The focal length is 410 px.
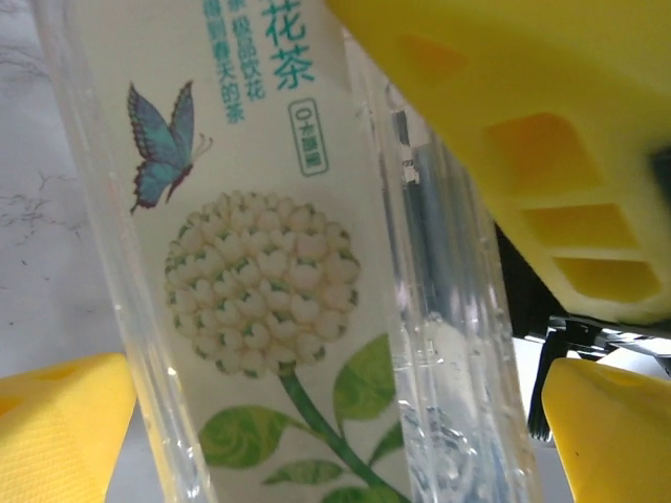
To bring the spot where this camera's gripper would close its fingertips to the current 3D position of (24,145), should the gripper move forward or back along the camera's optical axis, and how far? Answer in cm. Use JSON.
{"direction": "forward", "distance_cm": 19.3}

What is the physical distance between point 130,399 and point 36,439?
0.090 ft

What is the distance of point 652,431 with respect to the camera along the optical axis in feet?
0.211

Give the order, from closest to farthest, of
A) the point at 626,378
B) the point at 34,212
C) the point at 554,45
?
the point at 554,45 < the point at 626,378 < the point at 34,212

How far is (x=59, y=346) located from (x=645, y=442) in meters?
0.270

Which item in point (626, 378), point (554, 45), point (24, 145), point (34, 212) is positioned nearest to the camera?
point (554, 45)

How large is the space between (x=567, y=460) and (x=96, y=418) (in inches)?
3.86

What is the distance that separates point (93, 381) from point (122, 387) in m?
0.012

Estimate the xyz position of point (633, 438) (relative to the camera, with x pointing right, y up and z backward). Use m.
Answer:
(0.050, -0.031, -0.068)

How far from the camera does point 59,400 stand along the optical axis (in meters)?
0.072

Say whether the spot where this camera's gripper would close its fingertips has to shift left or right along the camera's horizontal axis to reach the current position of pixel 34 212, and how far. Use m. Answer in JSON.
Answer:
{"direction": "left", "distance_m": 0.198}

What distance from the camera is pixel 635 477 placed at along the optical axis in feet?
0.222

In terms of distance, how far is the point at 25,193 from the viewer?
0.880 feet

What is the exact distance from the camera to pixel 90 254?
28.5 centimetres

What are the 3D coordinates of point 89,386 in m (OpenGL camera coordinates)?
(-0.048, -0.027, -0.080)

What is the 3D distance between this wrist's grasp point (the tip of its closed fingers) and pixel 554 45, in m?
0.080

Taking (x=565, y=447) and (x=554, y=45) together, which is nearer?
(x=554, y=45)

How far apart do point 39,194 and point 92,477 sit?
261 mm

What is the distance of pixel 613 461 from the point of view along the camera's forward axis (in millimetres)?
73

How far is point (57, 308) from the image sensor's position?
24.5cm

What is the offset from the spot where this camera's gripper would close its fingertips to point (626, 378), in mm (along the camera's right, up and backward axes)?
(57, 4, 15)

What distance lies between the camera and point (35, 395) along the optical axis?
0.072 m

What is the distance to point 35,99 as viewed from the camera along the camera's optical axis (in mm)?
318

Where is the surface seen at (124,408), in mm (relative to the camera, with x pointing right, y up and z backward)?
(-48, -36, -93)
